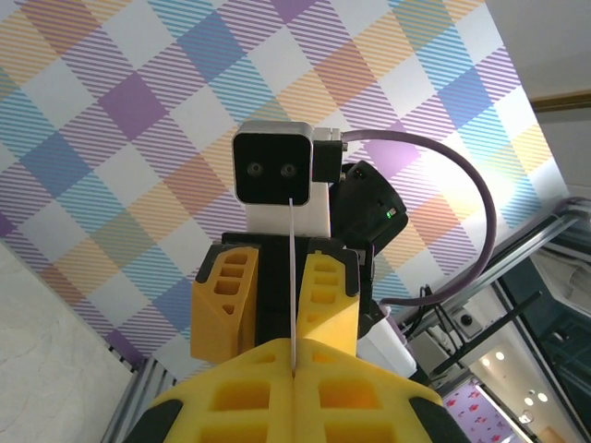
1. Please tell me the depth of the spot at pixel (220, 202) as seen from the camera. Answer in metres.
I'd estimate 0.706 metres.
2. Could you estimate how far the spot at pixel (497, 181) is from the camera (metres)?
Around 0.763 metres.
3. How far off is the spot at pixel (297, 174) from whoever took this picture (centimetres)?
Its depth is about 19.6 centimetres.
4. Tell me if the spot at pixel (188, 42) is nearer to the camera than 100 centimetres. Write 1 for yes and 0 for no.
1
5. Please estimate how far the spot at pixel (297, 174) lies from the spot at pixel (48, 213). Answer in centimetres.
Around 65.2 centimetres, point to point.
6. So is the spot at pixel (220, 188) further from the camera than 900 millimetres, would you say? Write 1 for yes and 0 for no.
0
